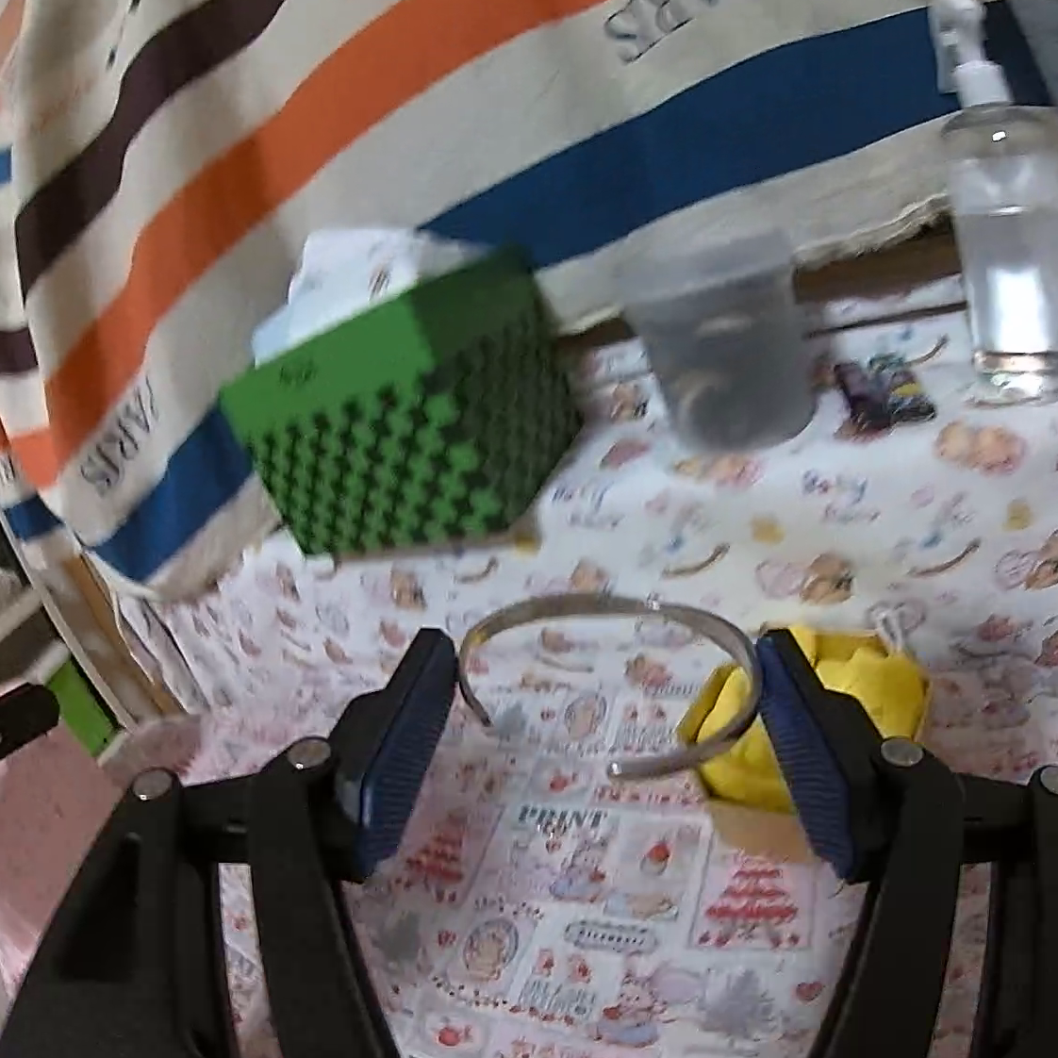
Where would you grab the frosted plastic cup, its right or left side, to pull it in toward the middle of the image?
left

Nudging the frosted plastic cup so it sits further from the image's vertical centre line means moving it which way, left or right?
right

